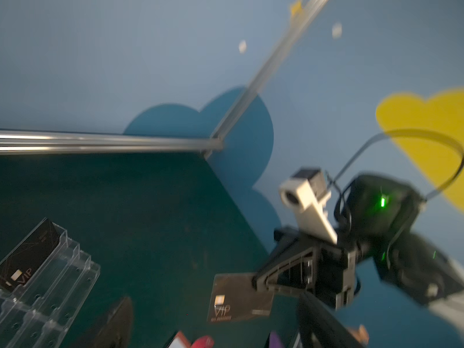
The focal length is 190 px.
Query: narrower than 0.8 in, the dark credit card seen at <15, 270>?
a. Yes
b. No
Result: b
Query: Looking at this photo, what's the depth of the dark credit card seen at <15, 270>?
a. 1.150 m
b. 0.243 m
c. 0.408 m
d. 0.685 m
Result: b
